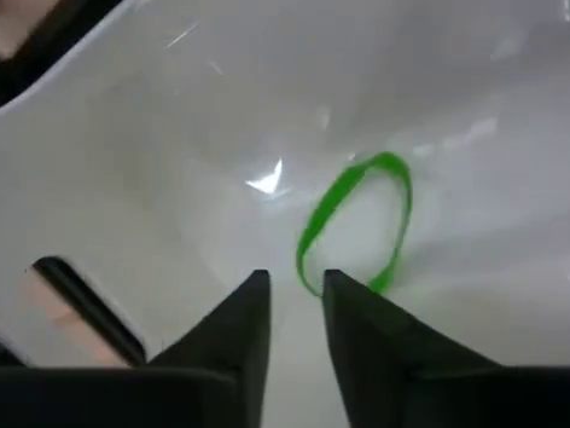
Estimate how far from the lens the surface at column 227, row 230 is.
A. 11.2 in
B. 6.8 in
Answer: B
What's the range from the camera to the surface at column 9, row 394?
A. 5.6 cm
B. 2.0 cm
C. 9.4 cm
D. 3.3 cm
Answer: D
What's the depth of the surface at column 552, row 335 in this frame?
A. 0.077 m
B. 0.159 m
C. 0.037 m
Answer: B
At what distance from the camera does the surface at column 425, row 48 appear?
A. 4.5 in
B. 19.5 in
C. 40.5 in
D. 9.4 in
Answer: A
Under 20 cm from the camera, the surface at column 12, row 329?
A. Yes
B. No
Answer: A
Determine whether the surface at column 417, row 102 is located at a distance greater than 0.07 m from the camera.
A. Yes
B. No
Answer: A
